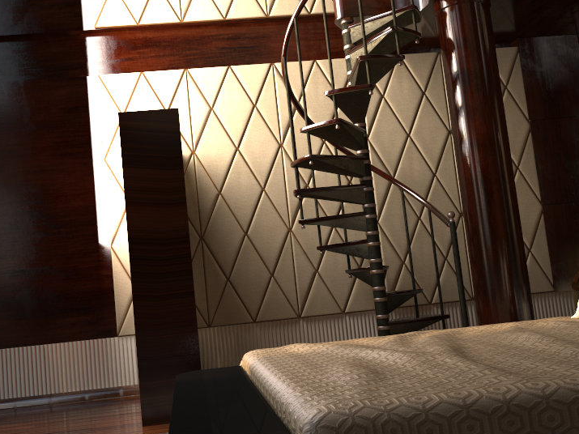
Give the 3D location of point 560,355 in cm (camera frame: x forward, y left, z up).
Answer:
(168, -62, -32)

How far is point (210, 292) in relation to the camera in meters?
4.75

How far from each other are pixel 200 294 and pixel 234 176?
2.70ft

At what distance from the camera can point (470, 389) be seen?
1.37 meters

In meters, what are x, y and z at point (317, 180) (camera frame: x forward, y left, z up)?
(4.94, -0.19, 0.25)

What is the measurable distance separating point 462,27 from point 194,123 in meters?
1.84

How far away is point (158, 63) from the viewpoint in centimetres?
497

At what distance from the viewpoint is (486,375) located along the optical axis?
1480mm

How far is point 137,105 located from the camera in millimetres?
4816

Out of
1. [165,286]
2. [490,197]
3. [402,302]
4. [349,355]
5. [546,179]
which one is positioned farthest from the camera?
[546,179]

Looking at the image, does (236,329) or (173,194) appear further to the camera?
(236,329)

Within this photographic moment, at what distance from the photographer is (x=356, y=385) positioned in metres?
1.52

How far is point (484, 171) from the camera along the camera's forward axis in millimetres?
4125

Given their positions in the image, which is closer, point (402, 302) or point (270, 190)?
point (402, 302)

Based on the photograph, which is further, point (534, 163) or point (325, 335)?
point (534, 163)

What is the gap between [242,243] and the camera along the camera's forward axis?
15.9ft

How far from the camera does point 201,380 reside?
2.30m

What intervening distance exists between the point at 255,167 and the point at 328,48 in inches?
43.7

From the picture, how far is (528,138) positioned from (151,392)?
10.7ft

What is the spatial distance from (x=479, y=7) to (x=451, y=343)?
8.88ft

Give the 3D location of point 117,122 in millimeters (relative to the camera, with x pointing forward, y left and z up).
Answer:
(4788, 1167, 638)

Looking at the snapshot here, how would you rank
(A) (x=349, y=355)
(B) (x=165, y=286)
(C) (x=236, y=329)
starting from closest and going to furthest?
(A) (x=349, y=355) < (B) (x=165, y=286) < (C) (x=236, y=329)

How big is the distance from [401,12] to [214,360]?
2.50m
